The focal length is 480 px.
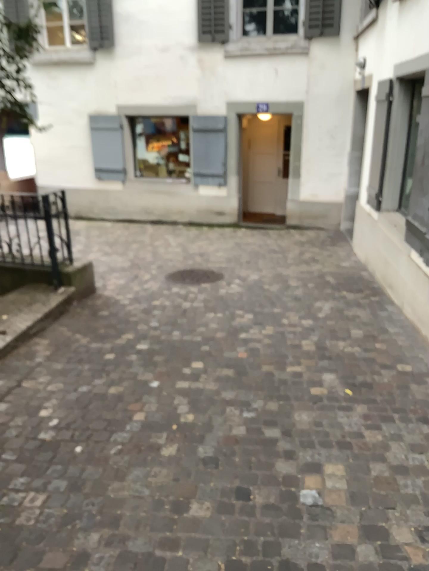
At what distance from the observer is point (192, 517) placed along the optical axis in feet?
6.75

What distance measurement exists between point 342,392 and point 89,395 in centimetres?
162

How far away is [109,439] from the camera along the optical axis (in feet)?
8.68

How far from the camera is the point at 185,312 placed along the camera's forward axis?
15.4ft

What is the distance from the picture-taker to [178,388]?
3201 mm

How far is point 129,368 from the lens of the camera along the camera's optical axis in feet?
11.6

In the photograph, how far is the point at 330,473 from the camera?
2.28m

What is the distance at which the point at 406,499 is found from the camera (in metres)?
2.10

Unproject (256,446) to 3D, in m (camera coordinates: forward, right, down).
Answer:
(2.52, 0.23, 0.87)

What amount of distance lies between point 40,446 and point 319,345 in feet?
7.10

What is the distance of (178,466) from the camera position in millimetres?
2391

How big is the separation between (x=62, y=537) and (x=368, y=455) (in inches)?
57.8

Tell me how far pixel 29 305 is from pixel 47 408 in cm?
195

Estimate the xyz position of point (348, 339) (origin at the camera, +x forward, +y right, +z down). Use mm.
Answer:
(3898, 1090, 484)

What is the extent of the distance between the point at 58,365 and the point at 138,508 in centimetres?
172

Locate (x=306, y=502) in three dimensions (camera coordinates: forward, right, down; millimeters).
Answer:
(2107, 404, 974)

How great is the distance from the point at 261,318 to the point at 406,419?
1.92m

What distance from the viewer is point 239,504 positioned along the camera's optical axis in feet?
6.95
